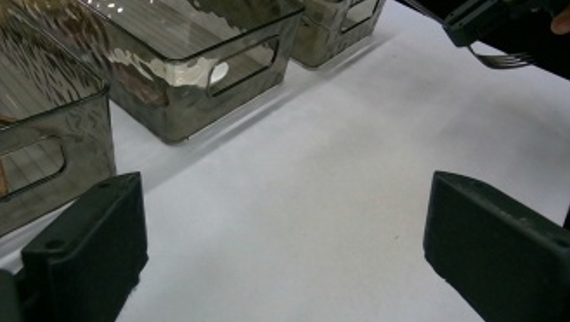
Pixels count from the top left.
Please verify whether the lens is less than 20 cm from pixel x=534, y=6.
No
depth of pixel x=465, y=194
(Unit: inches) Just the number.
3.4
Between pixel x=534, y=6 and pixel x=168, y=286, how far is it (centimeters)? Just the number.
32.7
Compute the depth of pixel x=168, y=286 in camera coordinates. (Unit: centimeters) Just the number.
21.1
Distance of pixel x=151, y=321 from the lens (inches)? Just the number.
7.7
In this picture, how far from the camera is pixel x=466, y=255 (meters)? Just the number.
0.088
